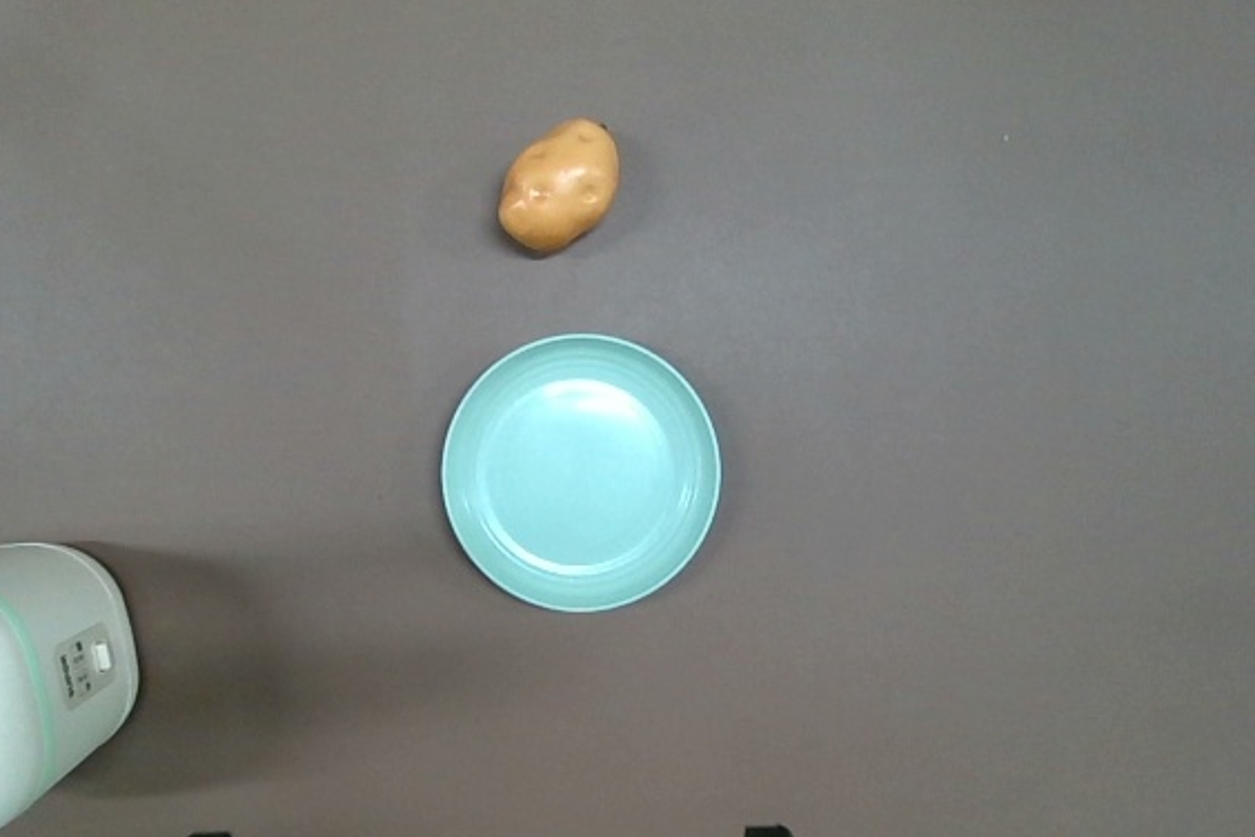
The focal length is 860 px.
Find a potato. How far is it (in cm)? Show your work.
Position in the image: (559, 188)
Edge pixels: (503, 228), (615, 147)
Apparent span = sqrt((615 - 503)^2 + (228 - 147)^2) = 138 px
Real span ≈ 9.0 cm
Distance from the camera = focal length * real span / apparent span = 860 * 9.0 / 138 = 56.1 cm
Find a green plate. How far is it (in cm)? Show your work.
Position in the image: (579, 446)
Edge pixels: (443, 473), (719, 473)
Apparent span = 719 - 443 = 276 px
Real span ≈ 19.7 cm
Distance from the camera = focal length * real span / apparent span = 860 * 19.7 / 276 = 61.4 cm
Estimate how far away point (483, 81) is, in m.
0.597
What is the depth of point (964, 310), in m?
0.622
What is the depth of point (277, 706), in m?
0.655
